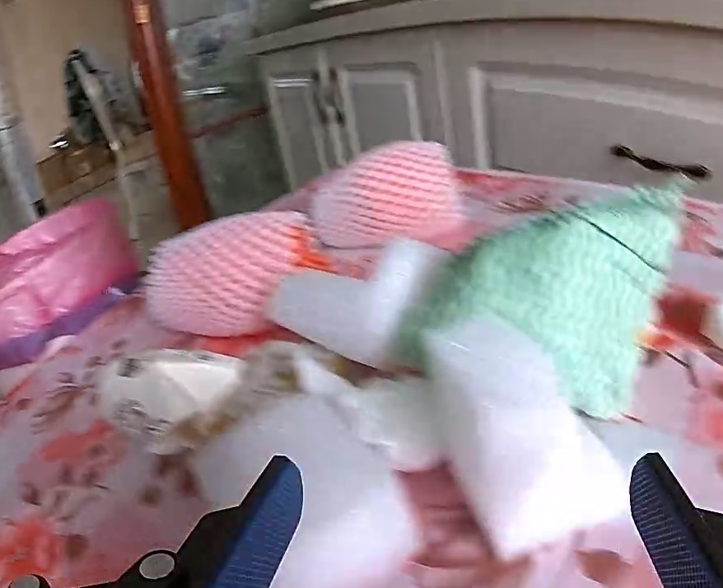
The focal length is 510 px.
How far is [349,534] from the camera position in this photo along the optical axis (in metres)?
0.151

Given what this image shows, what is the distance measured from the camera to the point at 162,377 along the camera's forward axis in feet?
0.794

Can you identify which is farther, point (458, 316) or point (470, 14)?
point (470, 14)

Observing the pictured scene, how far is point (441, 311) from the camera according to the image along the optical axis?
0.704ft

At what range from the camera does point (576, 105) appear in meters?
0.571

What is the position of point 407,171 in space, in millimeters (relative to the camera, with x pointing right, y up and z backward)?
(33, 93, -378)

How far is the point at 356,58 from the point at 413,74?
17.2cm

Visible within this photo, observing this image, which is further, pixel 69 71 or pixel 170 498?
pixel 69 71

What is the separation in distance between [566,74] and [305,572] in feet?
2.032

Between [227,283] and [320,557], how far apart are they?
0.651 ft

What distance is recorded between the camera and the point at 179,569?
2.89 inches

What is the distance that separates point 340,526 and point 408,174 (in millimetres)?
284

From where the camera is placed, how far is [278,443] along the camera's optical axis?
17.8 cm

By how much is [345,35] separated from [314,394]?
0.894 meters

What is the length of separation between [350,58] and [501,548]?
3.140 ft

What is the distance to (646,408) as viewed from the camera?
0.208 m

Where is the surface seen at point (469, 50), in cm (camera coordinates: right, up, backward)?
(14.3, 36.1, -67.6)

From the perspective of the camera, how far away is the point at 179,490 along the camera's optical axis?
9.31 inches

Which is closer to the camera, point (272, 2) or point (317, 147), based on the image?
point (317, 147)

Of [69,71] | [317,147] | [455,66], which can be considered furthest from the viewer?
[69,71]

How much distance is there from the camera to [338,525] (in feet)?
0.485

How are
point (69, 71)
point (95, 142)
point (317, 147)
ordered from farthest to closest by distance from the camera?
point (95, 142) > point (69, 71) > point (317, 147)

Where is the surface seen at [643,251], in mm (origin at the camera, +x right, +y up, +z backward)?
(120, 20, -195)
